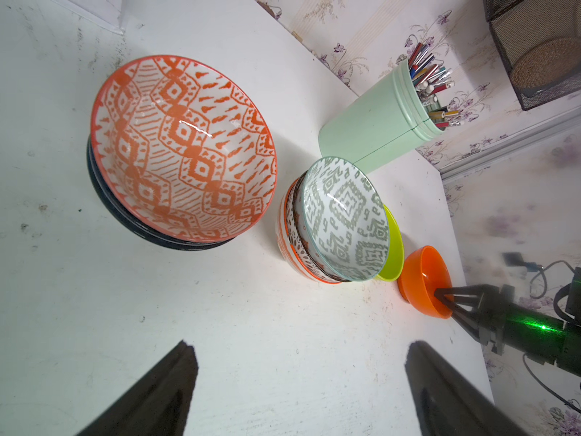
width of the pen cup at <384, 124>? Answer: Approximately 9.5cm.
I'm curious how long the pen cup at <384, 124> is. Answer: close to 15.3cm
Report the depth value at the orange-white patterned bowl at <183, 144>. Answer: It's about 19.8cm away.
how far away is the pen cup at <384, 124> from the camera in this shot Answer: That's 32.0cm.
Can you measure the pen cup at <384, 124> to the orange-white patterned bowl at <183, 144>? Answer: ~24.3cm
